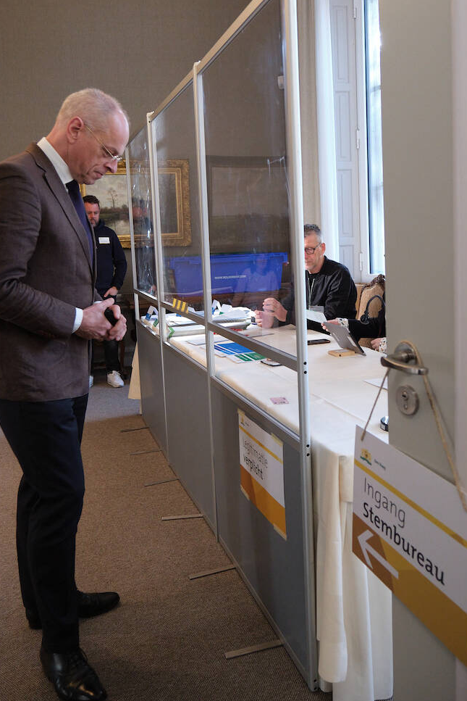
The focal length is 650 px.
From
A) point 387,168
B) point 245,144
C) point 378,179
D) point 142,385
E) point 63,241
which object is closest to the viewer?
point 387,168

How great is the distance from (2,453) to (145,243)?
1724 mm

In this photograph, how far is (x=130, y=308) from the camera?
23.3 ft

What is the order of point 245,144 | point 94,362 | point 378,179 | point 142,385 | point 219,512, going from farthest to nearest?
1. point 94,362
2. point 378,179
3. point 142,385
4. point 219,512
5. point 245,144

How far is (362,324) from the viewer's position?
3.83 m

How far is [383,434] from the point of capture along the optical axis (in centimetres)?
178

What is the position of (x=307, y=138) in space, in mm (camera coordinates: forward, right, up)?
(6036, 688, 1968)

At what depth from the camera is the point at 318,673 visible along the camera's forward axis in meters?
1.83

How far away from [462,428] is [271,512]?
48.4 inches

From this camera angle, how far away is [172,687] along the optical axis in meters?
1.95

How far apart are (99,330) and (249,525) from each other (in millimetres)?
979

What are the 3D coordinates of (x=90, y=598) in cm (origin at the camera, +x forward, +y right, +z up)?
(238, -53, -91)

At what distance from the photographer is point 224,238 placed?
245 centimetres

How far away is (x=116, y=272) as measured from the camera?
6649 millimetres

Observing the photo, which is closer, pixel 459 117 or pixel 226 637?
pixel 459 117

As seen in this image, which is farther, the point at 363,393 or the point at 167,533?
the point at 167,533

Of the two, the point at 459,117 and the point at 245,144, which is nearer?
the point at 459,117

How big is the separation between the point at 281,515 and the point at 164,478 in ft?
5.90

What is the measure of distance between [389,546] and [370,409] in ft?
3.10

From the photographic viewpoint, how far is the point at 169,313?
14.1 ft

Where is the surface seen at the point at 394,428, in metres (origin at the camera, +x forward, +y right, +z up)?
(1.16, 0.29, -0.14)

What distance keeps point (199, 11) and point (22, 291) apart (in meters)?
6.66

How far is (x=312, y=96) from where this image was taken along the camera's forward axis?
5918 mm
